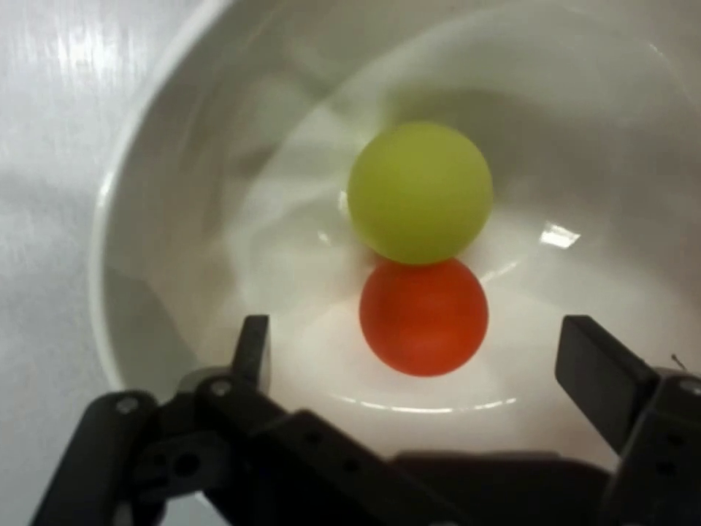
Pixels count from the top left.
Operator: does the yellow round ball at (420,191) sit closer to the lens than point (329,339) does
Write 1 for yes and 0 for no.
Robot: 1
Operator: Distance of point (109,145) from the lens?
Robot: 0.167 m.
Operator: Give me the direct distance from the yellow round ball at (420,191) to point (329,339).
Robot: 0.069 m.
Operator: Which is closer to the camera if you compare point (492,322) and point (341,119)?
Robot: Point (341,119).
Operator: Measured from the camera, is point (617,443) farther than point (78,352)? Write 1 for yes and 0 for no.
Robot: 0
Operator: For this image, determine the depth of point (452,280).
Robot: 0.158 m.
